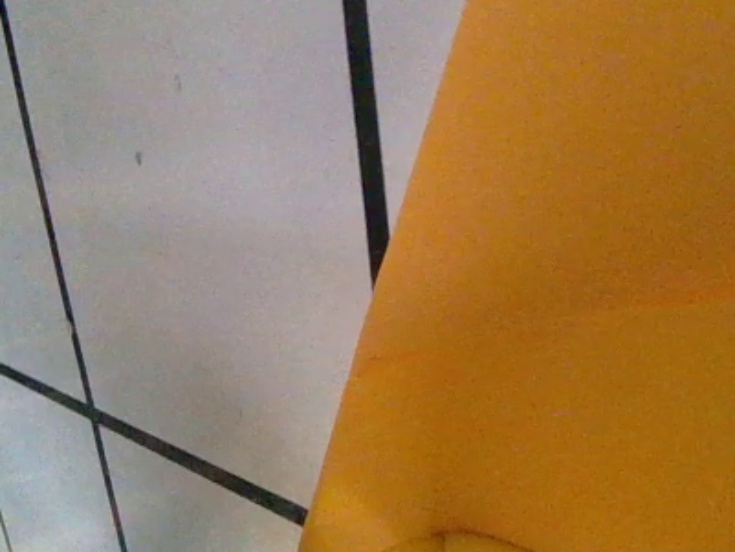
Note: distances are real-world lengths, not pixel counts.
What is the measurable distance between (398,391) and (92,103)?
0.08m

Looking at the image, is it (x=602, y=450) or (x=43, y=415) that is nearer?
(x=602, y=450)

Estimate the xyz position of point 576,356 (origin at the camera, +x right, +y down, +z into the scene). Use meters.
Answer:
(0.020, 0.008, 0.066)

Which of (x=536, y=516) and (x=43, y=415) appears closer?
(x=536, y=516)

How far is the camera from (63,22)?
0.13 m

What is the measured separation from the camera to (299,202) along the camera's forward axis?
0.318 ft

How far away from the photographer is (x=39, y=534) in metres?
0.23

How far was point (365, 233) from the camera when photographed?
0.09 m

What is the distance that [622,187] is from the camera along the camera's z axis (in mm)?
60

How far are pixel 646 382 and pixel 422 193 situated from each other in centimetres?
2.9

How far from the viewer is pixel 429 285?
76 mm

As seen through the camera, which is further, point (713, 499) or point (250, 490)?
point (250, 490)

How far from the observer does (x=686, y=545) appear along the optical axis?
0.06 meters

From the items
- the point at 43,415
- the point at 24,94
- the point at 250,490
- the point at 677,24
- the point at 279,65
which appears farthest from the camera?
the point at 43,415

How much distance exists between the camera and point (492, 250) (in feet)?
0.23

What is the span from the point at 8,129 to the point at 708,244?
0.15 metres

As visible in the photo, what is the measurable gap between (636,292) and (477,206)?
0.058 feet

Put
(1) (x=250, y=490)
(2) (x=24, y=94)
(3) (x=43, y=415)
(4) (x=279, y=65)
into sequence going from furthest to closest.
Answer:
(3) (x=43, y=415), (2) (x=24, y=94), (1) (x=250, y=490), (4) (x=279, y=65)

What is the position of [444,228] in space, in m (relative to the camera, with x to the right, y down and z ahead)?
(0.008, -0.005, 0.074)

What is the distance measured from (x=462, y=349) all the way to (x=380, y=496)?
25mm

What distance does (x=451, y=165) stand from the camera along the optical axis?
0.07 m

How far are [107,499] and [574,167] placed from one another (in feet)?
0.50

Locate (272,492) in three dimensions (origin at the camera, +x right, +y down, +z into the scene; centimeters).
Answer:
(-1.6, 3.6, 12.0)
